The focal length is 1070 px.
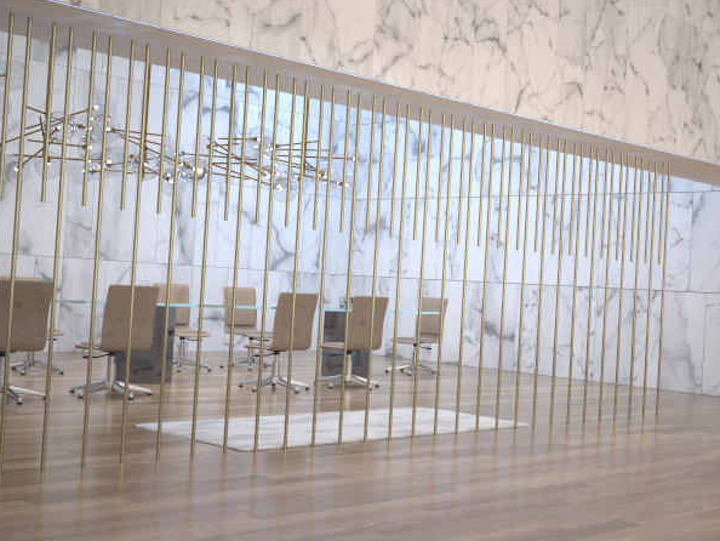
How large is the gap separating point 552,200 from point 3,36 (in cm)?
746

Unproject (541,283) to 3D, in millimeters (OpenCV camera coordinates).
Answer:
(1525, 107, 8965)

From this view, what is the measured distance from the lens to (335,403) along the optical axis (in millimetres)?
10039

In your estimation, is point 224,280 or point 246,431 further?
point 224,280

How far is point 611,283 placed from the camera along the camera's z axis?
1398cm

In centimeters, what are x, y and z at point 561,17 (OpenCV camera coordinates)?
(164, -205, 862)

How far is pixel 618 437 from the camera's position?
8.56m

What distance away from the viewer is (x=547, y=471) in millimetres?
6757

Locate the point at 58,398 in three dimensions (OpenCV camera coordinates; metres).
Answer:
(-2.56, 1.09, 9.39)

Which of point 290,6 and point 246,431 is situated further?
point 246,431

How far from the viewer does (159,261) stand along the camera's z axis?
15.5 meters

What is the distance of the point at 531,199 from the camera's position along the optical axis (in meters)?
15.0

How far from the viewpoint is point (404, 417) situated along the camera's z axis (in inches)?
353

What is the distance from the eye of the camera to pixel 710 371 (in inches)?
506

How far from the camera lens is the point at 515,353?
15.1 meters

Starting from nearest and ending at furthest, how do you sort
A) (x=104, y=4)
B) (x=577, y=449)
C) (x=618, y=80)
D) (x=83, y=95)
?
1. (x=104, y=4)
2. (x=577, y=449)
3. (x=618, y=80)
4. (x=83, y=95)

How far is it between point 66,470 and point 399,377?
24.2 ft

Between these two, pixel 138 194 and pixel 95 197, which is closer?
pixel 138 194

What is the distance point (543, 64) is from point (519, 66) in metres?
0.31

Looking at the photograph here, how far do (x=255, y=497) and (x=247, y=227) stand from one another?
36.5 ft

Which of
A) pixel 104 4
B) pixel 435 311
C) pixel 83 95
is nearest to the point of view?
pixel 104 4

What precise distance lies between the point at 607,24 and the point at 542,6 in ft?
2.97

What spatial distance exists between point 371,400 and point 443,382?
255 centimetres
